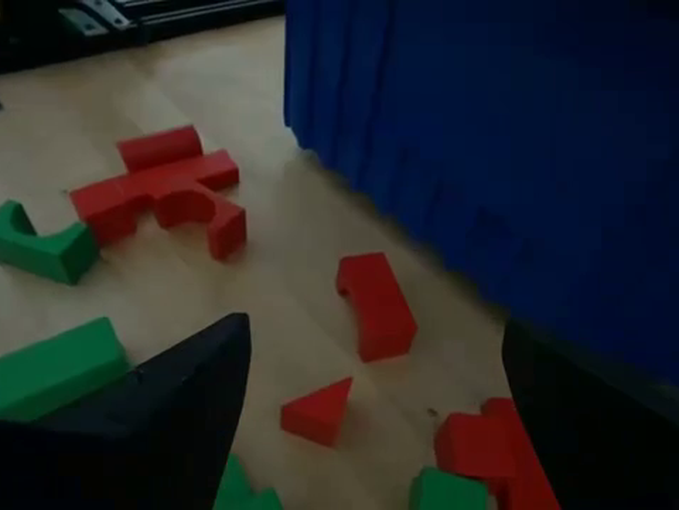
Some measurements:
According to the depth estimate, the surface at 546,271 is 252 millimeters from the camera.
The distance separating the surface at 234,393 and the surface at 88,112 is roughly 413 millimeters.
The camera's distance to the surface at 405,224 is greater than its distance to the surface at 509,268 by 58 millimeters.
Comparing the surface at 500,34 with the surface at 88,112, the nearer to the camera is the surface at 500,34.
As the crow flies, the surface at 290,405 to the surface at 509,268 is 148 millimeters.
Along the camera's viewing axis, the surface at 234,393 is 94 millimeters out.
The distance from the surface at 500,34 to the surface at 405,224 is 145 millimeters.
